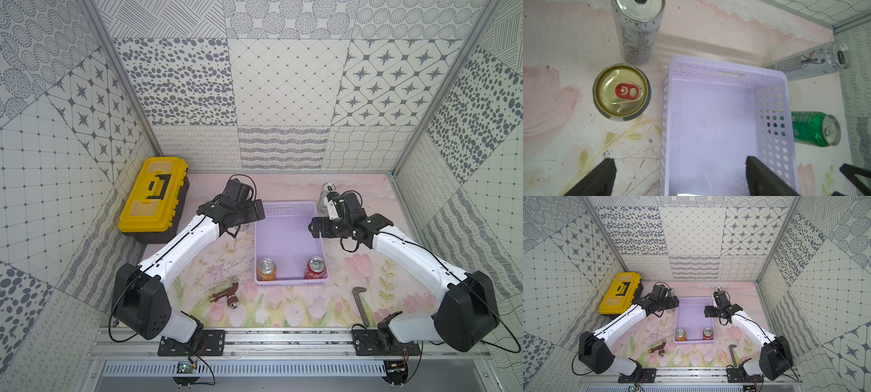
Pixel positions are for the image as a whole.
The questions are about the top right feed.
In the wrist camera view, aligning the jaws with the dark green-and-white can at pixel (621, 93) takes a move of 6cm left and 2cm up.
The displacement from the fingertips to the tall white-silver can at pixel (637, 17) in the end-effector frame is 4cm left, 8cm up and 9cm forward.
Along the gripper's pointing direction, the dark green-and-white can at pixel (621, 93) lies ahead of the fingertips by 7cm.
